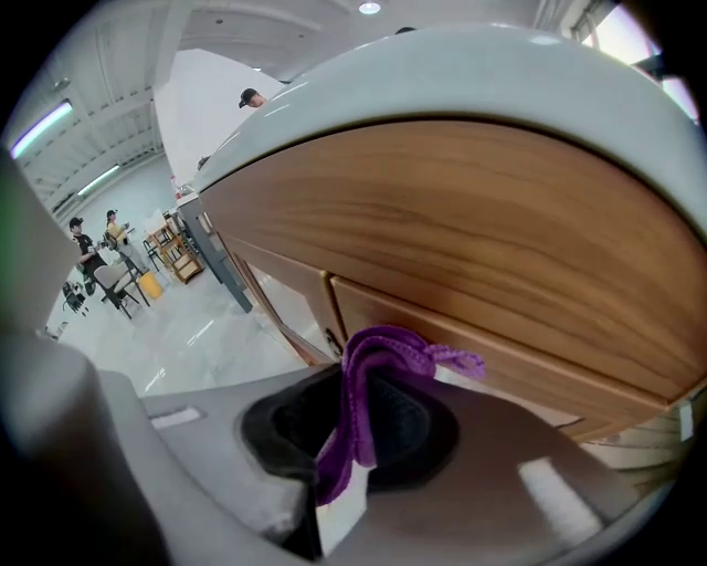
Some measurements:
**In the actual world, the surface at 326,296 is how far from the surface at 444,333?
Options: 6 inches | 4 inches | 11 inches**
4 inches

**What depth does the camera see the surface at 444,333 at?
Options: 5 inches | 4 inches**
4 inches

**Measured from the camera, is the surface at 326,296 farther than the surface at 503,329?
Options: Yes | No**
Yes

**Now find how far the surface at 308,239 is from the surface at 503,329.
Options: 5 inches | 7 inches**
5 inches

